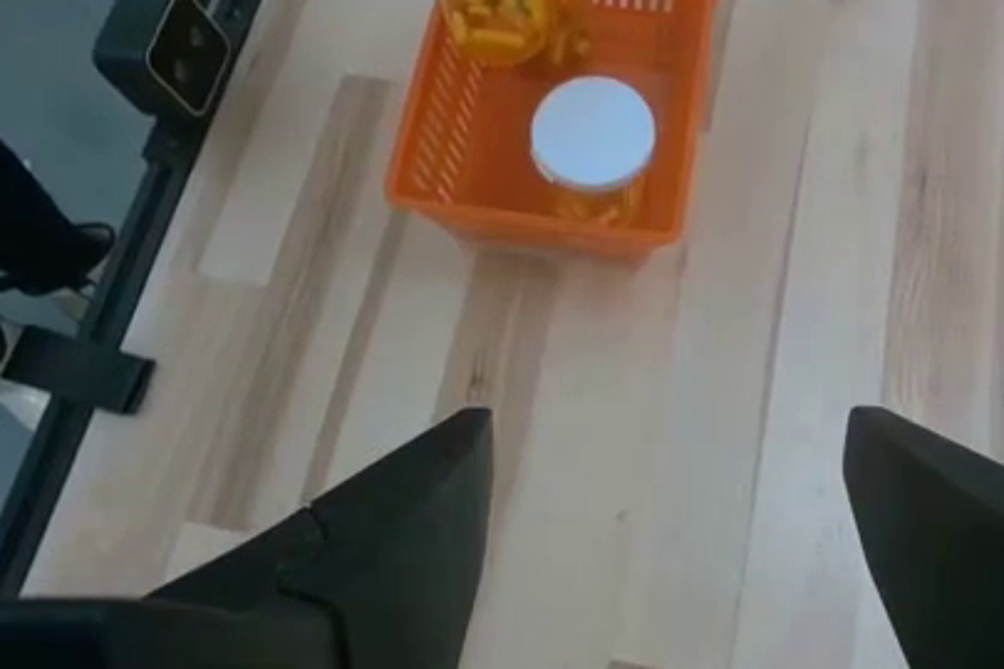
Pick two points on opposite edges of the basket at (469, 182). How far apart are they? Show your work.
True span ≈ 11.4 cm
Opposite edges: (419, 57), (704, 91)
Span in pixels = √((704 - 419)² + (91 - 57)²) = 287 px
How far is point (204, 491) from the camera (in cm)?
32.1
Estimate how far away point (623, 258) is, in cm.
34.0
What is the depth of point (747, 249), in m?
0.349
